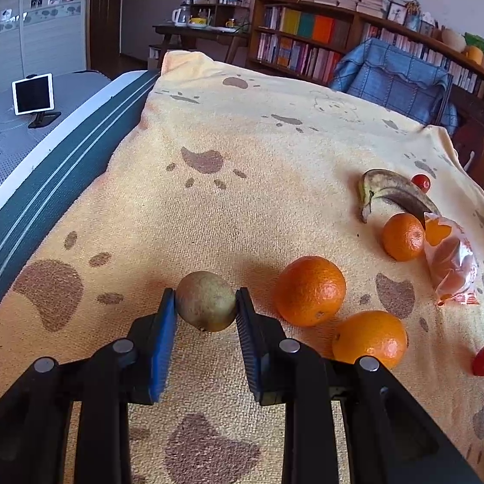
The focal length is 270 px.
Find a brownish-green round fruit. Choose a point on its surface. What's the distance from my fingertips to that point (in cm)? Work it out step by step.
Where the fingertips would meet: at (205, 296), depth: about 13.1 cm
Brownish-green round fruit: at (204, 300), depth: about 10.7 cm
Forward = object depth - fingertip depth = 10.7 - 13.1 = -2.4 cm
Right of the fingertips: about 0.0 cm
Down from the fingertips: about -0.5 cm
Total distance = sqrt(forward^2 + right^2 + down^2) = sqrt((-2.4)^2 + 0.0^2 + (-0.5)^2) = 2.5 cm
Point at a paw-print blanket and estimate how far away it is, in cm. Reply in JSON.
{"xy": [235, 175], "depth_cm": 22.9}
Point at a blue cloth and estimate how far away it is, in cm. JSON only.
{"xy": [380, 74], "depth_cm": 87.3}
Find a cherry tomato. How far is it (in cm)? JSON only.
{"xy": [420, 181], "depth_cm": 24.9}
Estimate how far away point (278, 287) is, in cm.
13.5
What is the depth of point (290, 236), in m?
0.187
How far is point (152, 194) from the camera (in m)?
0.197
